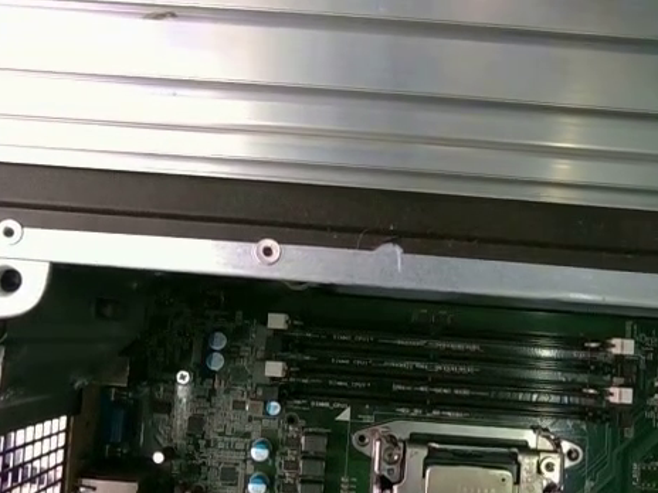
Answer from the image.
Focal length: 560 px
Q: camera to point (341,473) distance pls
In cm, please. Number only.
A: 24.2
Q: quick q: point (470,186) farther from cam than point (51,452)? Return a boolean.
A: True
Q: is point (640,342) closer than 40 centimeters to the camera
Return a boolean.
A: True
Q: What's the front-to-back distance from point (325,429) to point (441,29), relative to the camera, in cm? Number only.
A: 5.6
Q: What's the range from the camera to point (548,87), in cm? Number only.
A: 29.4
